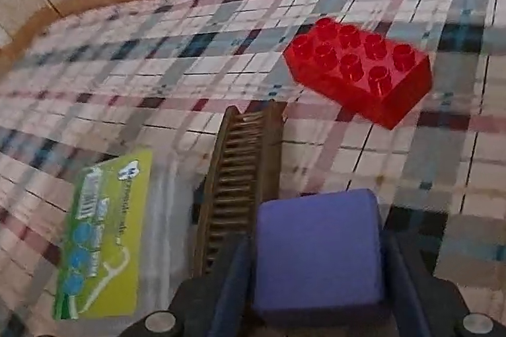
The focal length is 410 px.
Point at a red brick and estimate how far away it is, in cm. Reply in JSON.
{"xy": [359, 69], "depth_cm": 16.5}
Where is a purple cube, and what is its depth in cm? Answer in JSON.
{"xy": [320, 258], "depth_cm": 11.2}
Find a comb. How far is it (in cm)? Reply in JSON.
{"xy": [240, 182], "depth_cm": 15.9}
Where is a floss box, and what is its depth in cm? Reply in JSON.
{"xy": [105, 234], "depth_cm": 13.3}
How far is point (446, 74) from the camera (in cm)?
17.4
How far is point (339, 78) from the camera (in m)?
0.167
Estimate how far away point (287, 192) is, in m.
0.159
